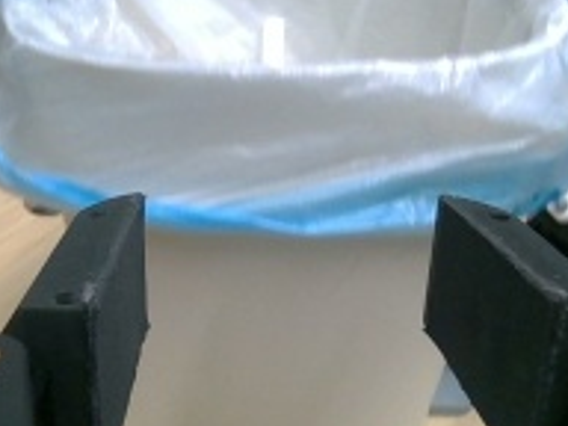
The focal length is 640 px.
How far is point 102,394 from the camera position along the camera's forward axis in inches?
2.95

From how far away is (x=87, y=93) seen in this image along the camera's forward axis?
0.19 meters

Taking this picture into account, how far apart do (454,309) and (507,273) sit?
17 millimetres

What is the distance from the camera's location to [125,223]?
9.2cm

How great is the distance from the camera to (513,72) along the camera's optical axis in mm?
197

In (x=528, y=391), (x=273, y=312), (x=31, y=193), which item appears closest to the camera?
(x=528, y=391)

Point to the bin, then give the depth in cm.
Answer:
(273, 365), 28.0 cm

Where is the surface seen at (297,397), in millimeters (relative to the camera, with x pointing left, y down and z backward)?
(-5, 84, -294)

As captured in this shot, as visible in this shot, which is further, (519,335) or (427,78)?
(427,78)

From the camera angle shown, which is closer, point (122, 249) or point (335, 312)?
point (122, 249)

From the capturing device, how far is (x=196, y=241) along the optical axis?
0.23m

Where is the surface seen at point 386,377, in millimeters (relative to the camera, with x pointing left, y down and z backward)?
(-45, 73, -293)

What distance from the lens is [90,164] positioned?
0.656 feet

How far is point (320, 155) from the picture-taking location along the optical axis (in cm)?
19.5

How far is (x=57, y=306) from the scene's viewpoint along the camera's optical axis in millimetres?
70

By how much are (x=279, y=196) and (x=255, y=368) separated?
11.2cm

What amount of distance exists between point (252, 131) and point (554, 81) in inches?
3.68

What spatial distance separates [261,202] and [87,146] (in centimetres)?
5.8
